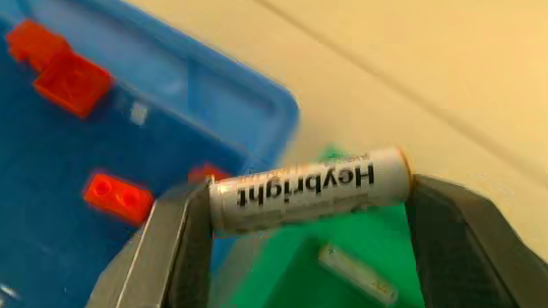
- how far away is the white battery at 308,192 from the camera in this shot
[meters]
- 0.093 m
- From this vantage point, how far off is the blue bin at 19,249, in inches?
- 7.9 in
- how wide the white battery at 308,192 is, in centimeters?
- 1.3 cm
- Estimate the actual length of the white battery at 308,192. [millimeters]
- 46 mm
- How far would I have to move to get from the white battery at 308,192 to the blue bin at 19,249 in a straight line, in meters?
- 0.172 m
